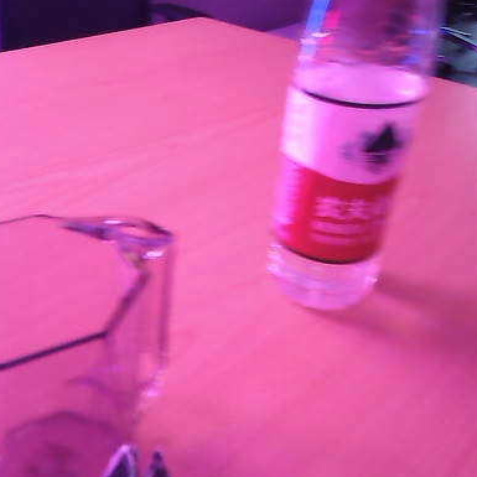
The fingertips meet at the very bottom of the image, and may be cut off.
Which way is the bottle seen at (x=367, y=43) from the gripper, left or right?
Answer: Right.
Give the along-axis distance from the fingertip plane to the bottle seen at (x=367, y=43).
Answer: 19.7 cm.
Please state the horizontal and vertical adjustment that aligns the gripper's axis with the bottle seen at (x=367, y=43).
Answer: Right: 8.2 cm, up: 3.7 cm.
